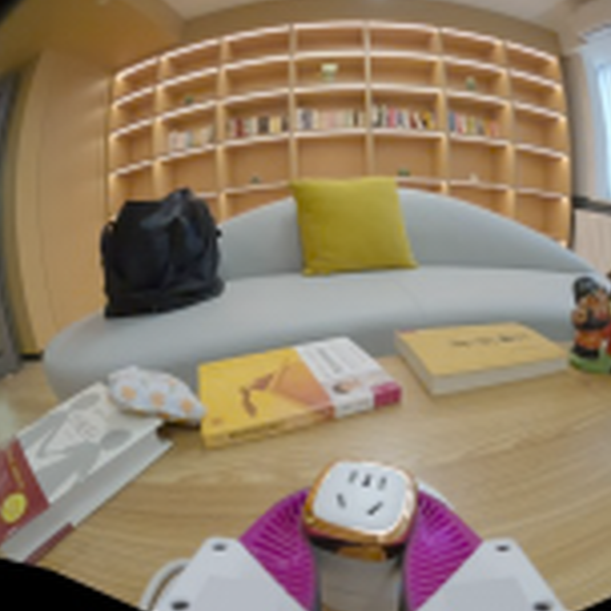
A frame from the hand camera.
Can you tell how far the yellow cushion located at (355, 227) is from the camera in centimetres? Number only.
119.6
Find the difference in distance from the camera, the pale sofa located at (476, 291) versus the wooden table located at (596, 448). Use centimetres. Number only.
70.5
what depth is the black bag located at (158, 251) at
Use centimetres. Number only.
86.1
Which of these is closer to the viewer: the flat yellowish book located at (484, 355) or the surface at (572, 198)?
flat yellowish book located at (484, 355)
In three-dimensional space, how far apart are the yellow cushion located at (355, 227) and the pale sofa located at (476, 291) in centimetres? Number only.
47.5
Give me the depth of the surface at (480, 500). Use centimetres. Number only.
19.9
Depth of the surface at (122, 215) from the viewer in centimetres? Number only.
81.5
